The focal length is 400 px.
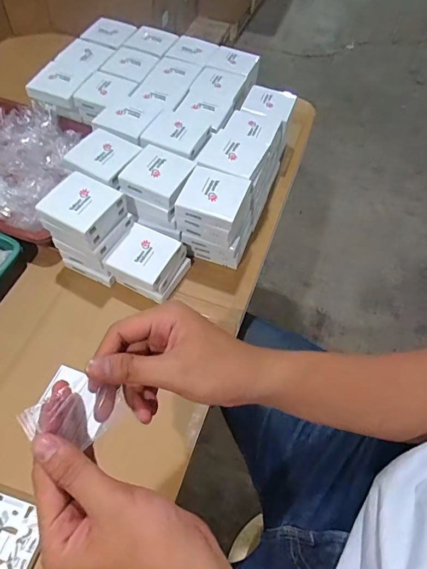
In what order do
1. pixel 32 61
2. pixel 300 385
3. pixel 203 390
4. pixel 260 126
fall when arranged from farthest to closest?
pixel 32 61, pixel 260 126, pixel 300 385, pixel 203 390

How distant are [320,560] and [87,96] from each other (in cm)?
72.3

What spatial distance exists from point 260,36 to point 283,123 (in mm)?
2045

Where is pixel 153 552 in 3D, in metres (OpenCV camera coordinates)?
(-0.035, 0.157, 0.233)

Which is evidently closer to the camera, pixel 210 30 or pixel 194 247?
pixel 194 247

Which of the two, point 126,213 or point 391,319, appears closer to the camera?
point 126,213

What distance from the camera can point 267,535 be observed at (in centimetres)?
42.9

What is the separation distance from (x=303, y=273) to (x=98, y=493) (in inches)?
54.21

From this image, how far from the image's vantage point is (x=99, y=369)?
28.8 cm

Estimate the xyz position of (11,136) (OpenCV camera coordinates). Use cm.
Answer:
(-36.3, -26.6, 71.7)

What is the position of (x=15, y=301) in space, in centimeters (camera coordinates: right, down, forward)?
(-29.3, 2.5, 59.0)

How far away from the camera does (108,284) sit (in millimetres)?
611

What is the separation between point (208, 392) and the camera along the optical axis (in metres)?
0.295

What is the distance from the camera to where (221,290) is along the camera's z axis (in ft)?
2.049

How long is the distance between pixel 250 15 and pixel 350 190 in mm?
1110

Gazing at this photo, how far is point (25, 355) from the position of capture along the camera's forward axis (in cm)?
55.6

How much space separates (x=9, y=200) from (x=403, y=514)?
26.30 inches

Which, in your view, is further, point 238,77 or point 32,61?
point 32,61

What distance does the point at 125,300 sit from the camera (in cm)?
60.5

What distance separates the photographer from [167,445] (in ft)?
1.584

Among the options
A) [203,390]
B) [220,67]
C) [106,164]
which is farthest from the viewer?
[220,67]

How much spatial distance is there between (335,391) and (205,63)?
2.217ft

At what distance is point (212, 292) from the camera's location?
617 mm
